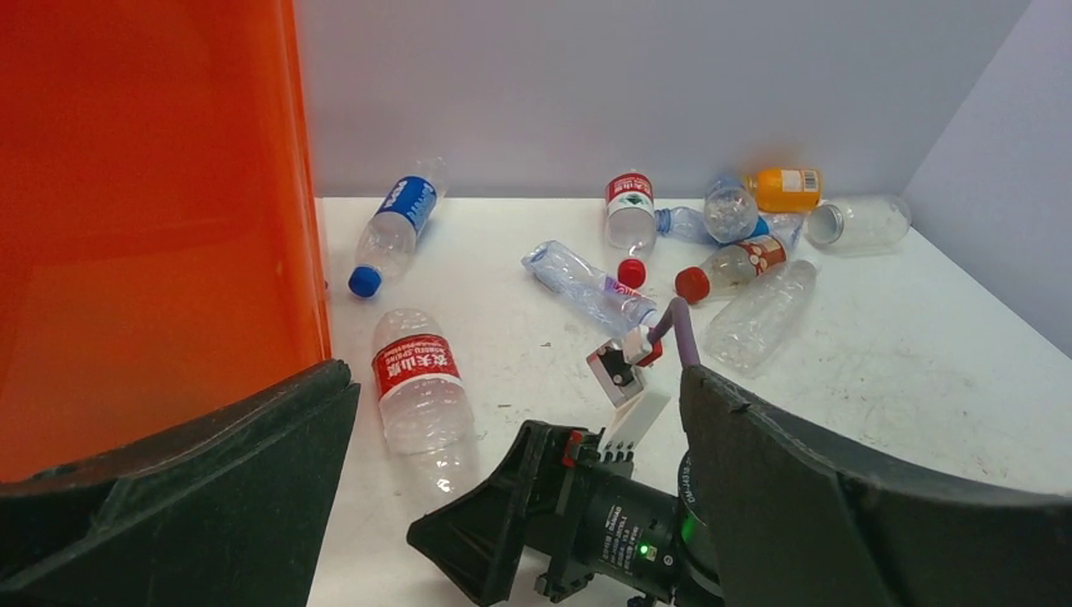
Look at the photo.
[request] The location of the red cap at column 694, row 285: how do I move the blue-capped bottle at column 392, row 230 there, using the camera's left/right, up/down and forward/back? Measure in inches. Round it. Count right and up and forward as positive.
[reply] [13, -2, 1]
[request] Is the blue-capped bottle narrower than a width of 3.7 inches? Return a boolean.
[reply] true
